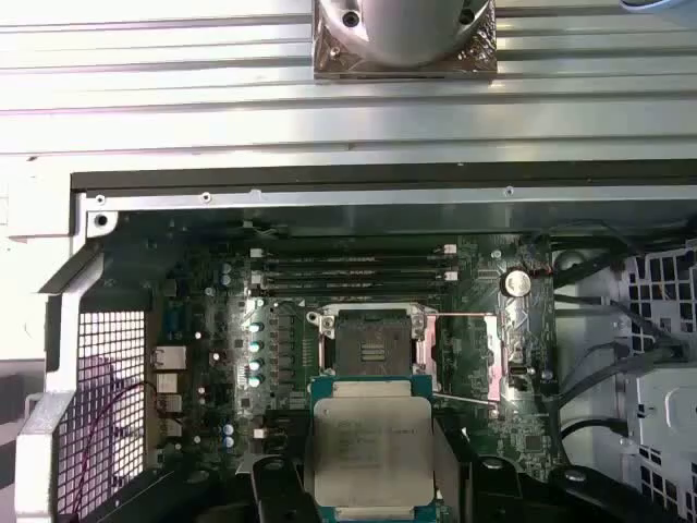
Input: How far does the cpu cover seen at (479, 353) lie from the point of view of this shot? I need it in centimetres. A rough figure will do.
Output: 34 cm.
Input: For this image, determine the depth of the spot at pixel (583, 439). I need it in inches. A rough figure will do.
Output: 13 in.
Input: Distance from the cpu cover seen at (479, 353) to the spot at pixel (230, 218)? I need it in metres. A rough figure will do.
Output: 0.21 m.
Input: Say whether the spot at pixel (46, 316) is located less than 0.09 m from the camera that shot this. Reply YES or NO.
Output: NO.
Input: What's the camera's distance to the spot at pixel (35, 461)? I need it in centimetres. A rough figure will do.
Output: 19 cm.
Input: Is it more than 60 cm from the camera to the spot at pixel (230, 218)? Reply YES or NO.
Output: NO.
